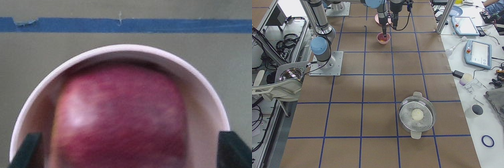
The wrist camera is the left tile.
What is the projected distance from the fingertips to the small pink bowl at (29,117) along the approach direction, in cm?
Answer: 0.6 cm
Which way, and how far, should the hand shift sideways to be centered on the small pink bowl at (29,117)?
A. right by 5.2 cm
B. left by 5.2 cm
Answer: B.
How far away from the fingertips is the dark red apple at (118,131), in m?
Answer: 0.011 m
